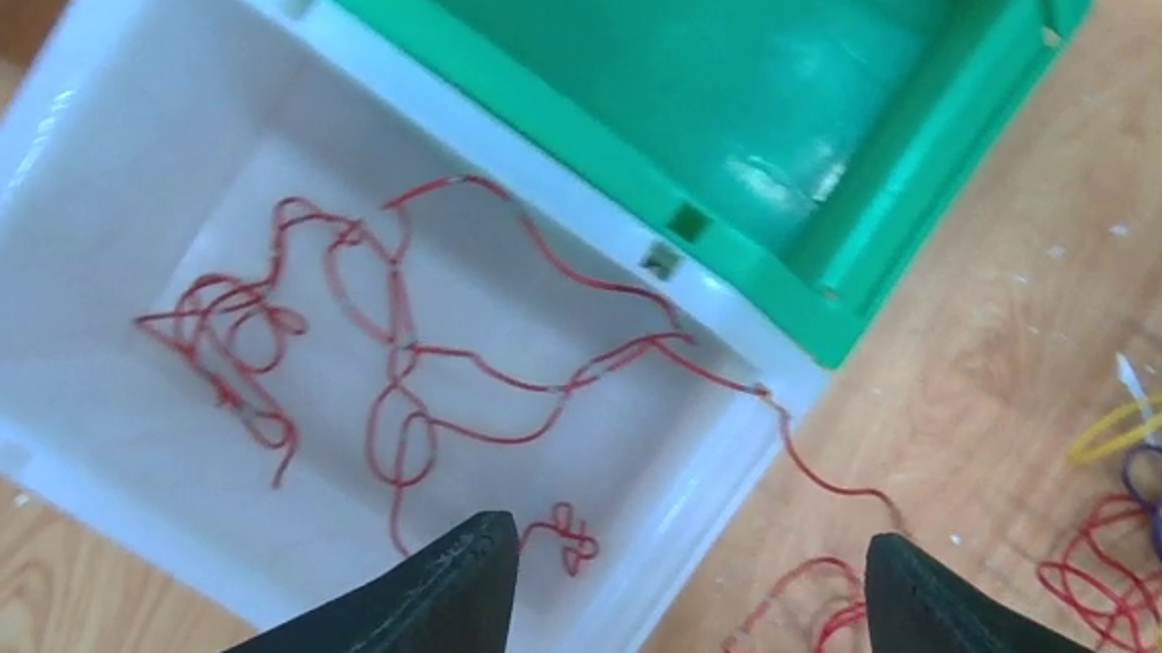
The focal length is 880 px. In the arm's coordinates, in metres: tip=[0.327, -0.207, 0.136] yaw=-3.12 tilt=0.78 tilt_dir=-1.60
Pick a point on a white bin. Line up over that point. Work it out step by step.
White bin: pixel (23, 222)
Going straight down, the gripper lands at: (676, 475)
Error right in the picture ≈ -0.140 m
Error up in the picture ≈ 0.057 m
Picture right, in the arm's axes = (cos(yaw), sin(yaw)) = (cos(-3.12), sin(-3.12)) = (-1.000, -0.022)
Picture up, in the arm's axes = (-sin(yaw), cos(yaw)) = (0.022, -1.000)
Move = error right * picture right + error up * picture up = -0.140 * (-1.000, -0.022) + 0.057 * (0.022, -1.000) = (0.141, -0.054) m
Goal = tip + move = (0.327, -0.207) + (0.141, -0.054) = (0.468, -0.261) m
Distance to move = sqrt(0.141^2 + (-0.054)^2) = 0.151 m
Lined up already (within 0.02 m)? 0.151 >= 0.02, so no
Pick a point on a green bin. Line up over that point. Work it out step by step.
Green bin: pixel (791, 59)
Going straight down, the gripper lands at: (676, 475)
Error right in the picture ≈ 0.033 m
Error up in the picture ≈ 0.117 m
Picture right, in the arm's axes = (cos(yaw), sin(yaw)) = (cos(-3.12), sin(-3.12)) = (-1.000, -0.022)
Picture up, in the arm's axes = (-sin(yaw), cos(yaw)) = (0.022, -1.000)
Move = error right * picture right + error up * picture up = 0.033 * (-1.000, -0.022) + 0.117 * (0.022, -1.000) = (-0.030, -0.118) m
Goal = tip + move = (0.327, -0.207) + (-0.030, -0.118) = (0.297, -0.325) m
Distance to move = sqrt((-0.030)^2 + (-0.118)^2) = 0.122 m
Lined up already (within 0.02 m)? 0.122 >= 0.02, so no
